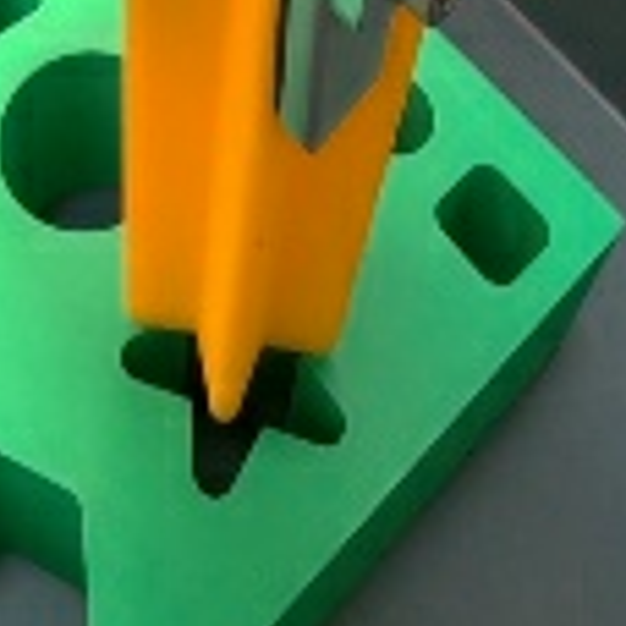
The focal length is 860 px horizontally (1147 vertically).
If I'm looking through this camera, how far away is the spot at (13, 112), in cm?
I'd estimate 24.6 centimetres.
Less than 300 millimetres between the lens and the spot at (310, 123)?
yes
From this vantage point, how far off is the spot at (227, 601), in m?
Somewhere near 0.195 metres.
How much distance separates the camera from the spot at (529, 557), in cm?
About 26.6 centimetres from the camera.
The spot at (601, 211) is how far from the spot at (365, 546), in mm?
Approximately 101 millimetres.
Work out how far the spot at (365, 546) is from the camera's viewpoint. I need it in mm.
Depth: 228 millimetres.
